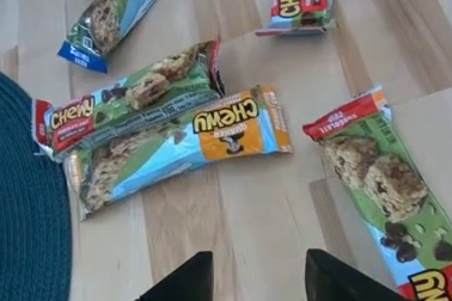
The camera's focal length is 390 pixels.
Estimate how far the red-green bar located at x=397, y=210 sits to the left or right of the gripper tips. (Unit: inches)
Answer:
right: 2.4 inches
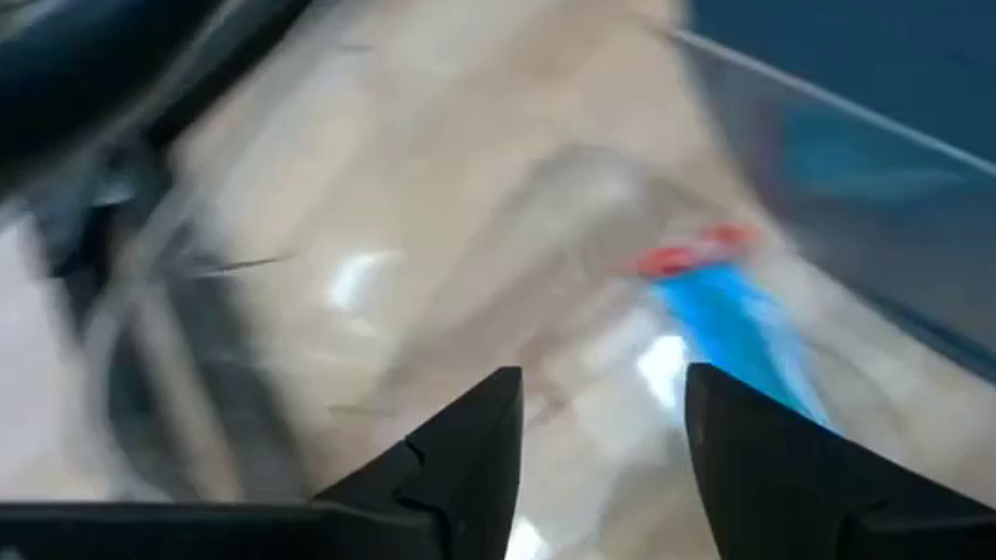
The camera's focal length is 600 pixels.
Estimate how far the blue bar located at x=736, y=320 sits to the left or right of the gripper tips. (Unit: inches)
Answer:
right: 2.0 inches
